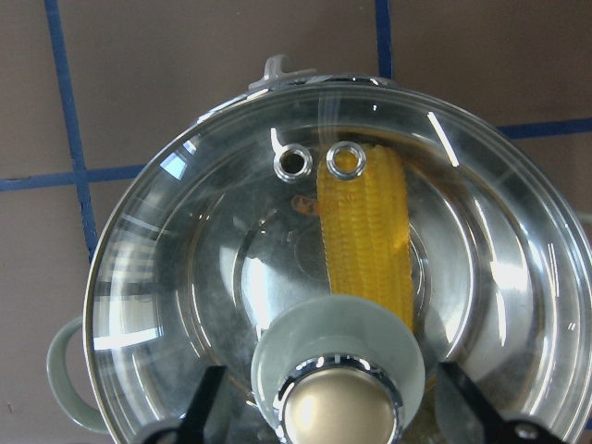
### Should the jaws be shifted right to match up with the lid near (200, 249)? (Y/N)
N.

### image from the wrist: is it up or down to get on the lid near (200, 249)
up

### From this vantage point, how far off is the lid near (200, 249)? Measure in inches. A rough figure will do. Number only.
10

